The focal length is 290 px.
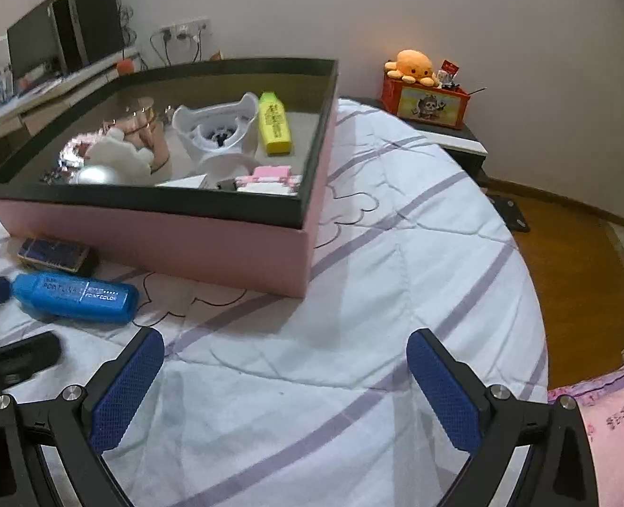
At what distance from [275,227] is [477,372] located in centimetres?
11.0

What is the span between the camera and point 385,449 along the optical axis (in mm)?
90

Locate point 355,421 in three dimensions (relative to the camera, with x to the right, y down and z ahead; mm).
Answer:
(18, 65, 99)

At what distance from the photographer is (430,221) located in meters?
0.17

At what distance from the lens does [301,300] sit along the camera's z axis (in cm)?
13.6

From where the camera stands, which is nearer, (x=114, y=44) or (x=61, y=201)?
(x=61, y=201)

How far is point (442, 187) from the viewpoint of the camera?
0.651ft

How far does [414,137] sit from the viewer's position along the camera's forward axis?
0.25 m

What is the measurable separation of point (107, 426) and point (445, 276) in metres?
0.16

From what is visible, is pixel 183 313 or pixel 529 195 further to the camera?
pixel 529 195

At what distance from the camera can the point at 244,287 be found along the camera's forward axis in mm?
137

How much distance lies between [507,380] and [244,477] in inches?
4.80

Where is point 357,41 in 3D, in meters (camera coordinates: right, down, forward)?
(0.208, -0.853, 0.946)

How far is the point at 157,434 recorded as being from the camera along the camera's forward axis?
3.48 inches

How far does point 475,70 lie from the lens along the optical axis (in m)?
0.96

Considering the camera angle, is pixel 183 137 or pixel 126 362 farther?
pixel 183 137
